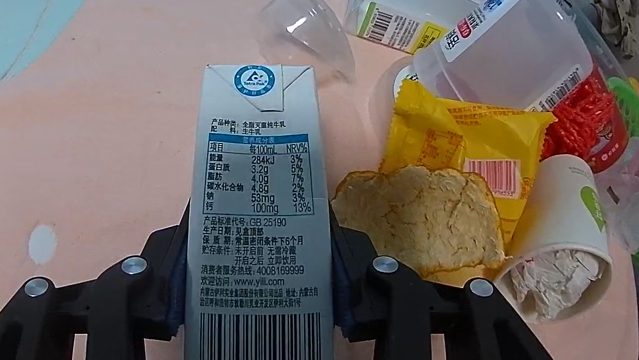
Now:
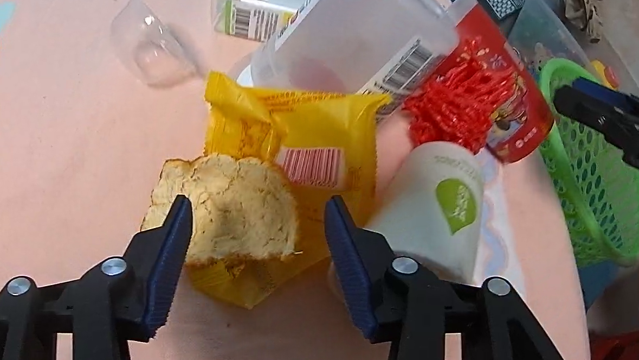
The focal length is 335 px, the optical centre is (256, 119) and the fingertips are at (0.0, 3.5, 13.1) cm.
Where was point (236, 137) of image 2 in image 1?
[417, 148]
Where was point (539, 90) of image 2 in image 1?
[618, 110]
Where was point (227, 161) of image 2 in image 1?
[421, 173]
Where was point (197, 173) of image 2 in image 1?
[389, 186]
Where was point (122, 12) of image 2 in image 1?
out of view
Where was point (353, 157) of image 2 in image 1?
[527, 169]
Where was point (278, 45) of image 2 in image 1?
[450, 58]
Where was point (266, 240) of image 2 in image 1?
[454, 249]
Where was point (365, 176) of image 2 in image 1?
[531, 185]
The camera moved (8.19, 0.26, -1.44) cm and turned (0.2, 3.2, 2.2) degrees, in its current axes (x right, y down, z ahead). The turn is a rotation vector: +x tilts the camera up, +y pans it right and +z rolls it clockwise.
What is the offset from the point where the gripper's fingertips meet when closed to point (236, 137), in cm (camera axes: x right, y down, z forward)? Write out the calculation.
Same point in image 1: (417, 148)
Lens distortion: too large to triangulate
Depth: about 16.5 cm
Right of the camera = (x - centre x) * depth / focal length = (236 - 256) * 16.5 / 335 = -1.0 cm
Down from the camera = (y - centre y) * depth / focal length = (137 - 119) * 16.5 / 335 = 0.9 cm
Offset = (right, down, depth) - fingertips = (-1.0, 0.9, 16.5) - (0.0, 3.5, 13.1) = (-1.0, -2.6, 3.4) cm
If I closed now, would that point be between the fingertips? no
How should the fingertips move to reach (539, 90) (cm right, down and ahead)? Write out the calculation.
Same point in image 1: (618, 110)
Lens distortion: too large to triangulate
Depth: about 17.4 cm
Right of the camera: about 20.3 cm
Down from the camera: about -2.1 cm
Offset = (right, down, depth) - fingertips = (20.3, -2.1, 17.4) - (0.0, 3.5, 13.1) = (20.3, -5.6, 4.3) cm
If I closed now, would that point be between the fingertips? no
